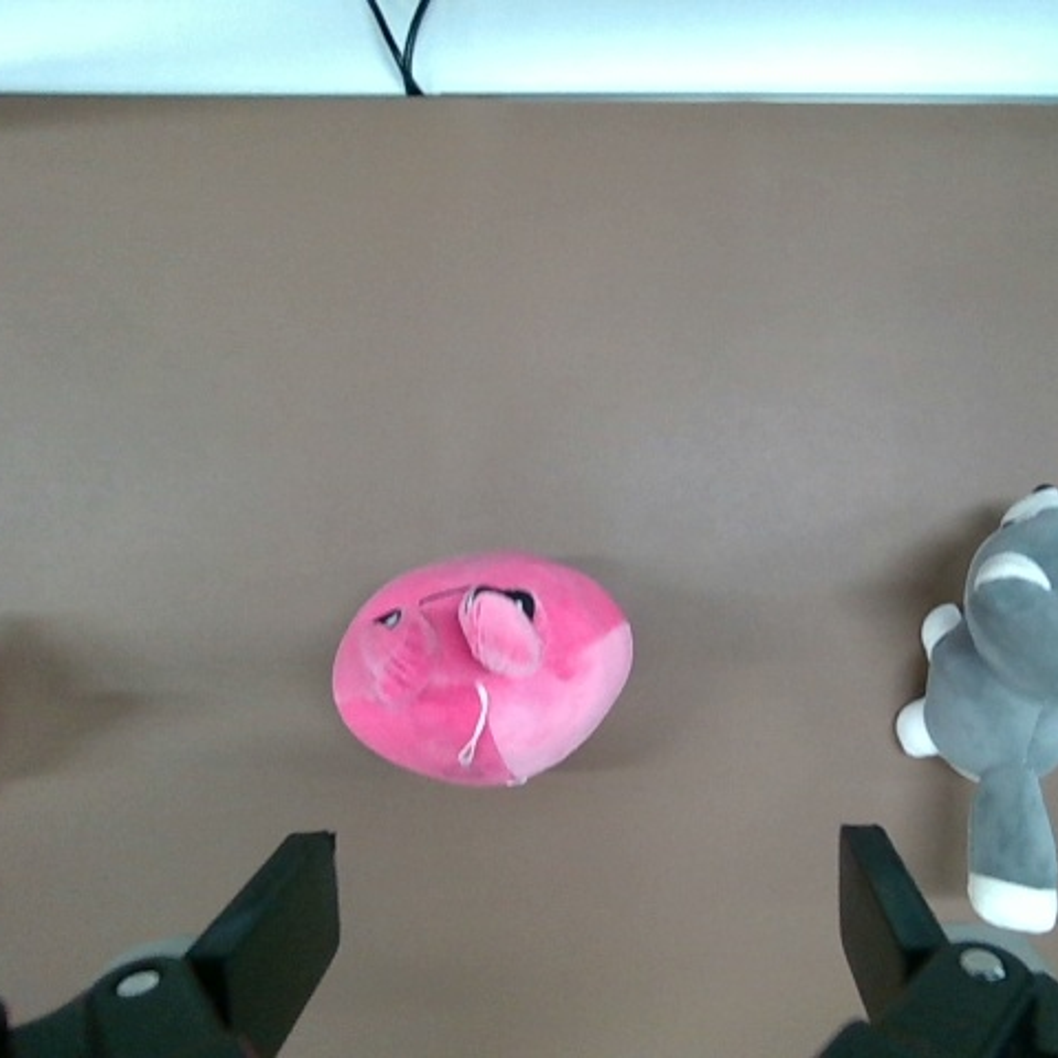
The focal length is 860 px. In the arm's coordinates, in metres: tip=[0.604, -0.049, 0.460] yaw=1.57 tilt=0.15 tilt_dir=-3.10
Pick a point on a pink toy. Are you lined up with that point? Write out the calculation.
Pink toy: pixel (486, 662)
Where the gripper would land: (626, 646)
Gap right in the picture ≈ -0.071 m
Gap up in the picture ≈ 0.002 m
Picture right, in the arm's axes = (cos(yaw), sin(yaw)) = (cos(1.57), sin(1.57)) = (0.001, 1.000)
Picture up, in the arm's axes = (-sin(yaw), cos(yaw)) = (-1.000, 0.001)
Move = gap right × picture right + gap up × picture up = -0.071 × (0.001, 1.000) + 0.002 × (-1.000, 0.001) = (-0.002, -0.071) m
Goal = tip + move = (0.604, -0.049) + (-0.002, -0.071) = (0.602, -0.120) m
Length of the move = √((-0.002)² + (-0.071)²) = 0.071 m
Lined up (within 0.02 m)? 0.071 ≥ 0.02, so no
